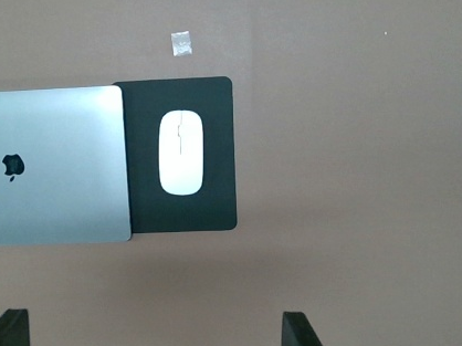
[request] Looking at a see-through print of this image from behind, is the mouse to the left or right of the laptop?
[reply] left
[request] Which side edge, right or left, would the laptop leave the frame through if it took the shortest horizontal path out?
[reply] left
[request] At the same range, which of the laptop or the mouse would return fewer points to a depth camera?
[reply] the mouse
